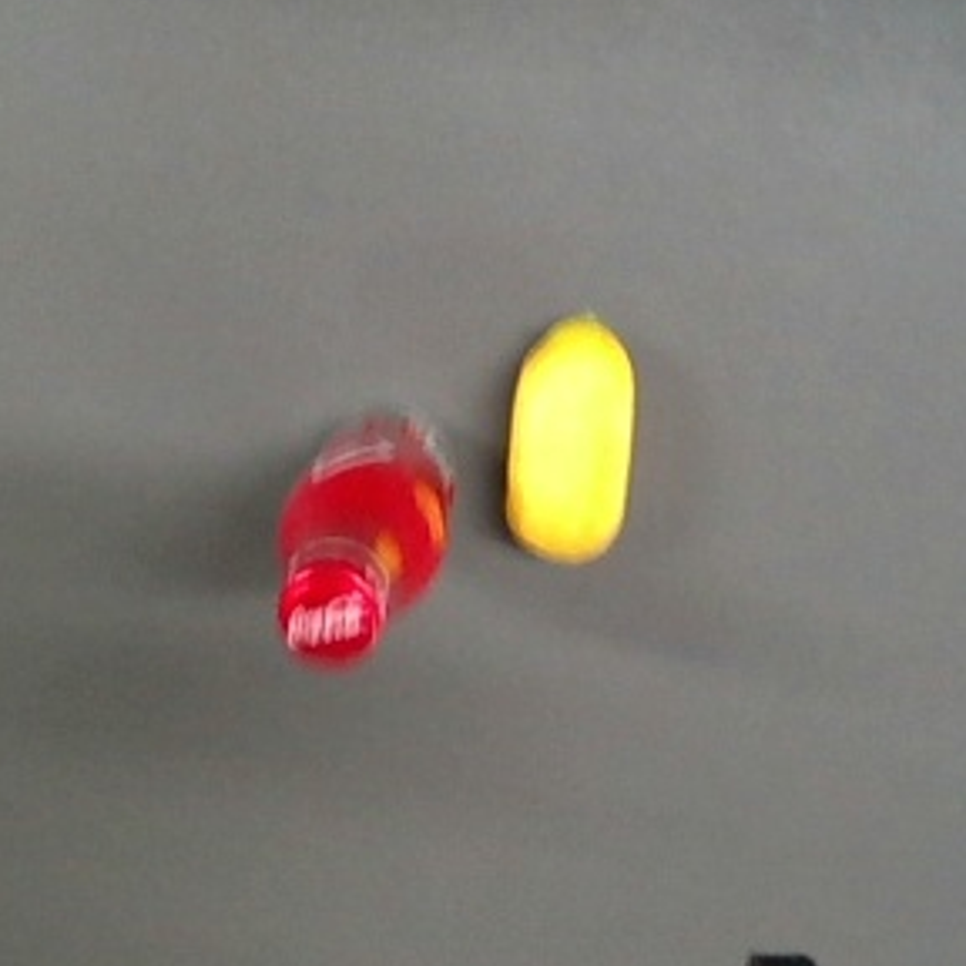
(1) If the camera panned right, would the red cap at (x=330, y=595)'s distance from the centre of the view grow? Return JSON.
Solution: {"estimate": "yes"}
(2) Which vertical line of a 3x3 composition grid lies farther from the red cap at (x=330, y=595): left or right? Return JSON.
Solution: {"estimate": "right"}
